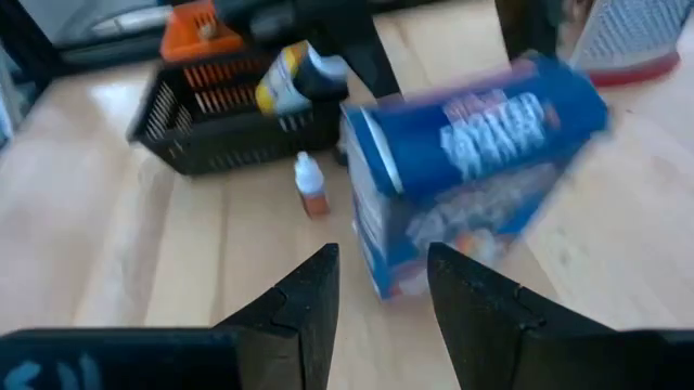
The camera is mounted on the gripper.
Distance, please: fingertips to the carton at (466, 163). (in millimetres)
Close to 38 millimetres.
